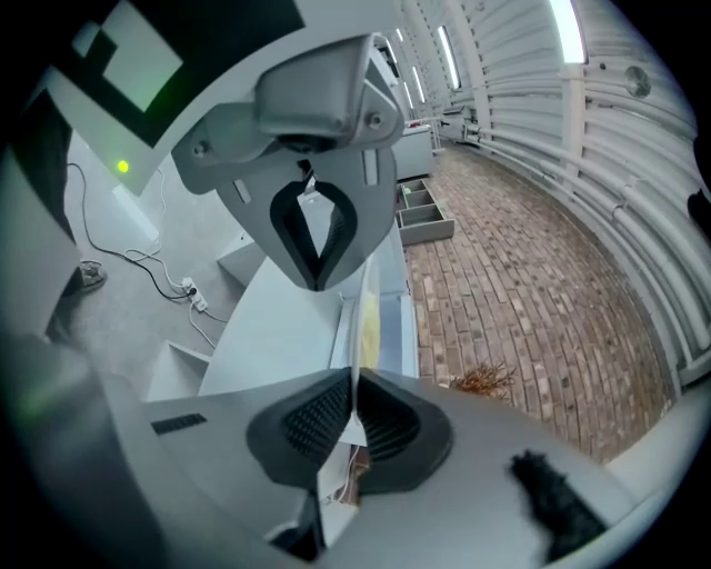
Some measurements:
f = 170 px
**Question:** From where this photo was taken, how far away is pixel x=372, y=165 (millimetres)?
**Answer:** Looks like 78 millimetres.

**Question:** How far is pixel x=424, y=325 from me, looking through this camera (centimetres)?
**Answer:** Its depth is about 71.7 centimetres.

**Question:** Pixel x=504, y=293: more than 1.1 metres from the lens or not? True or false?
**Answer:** False.

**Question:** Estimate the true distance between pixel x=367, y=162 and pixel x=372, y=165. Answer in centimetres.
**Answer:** They're about 0.3 centimetres apart.

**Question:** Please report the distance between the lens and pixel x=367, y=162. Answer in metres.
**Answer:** Roughly 0.077 metres from the viewpoint.

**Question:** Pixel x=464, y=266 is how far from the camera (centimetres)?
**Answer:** It's roughly 82.2 centimetres from the lens.

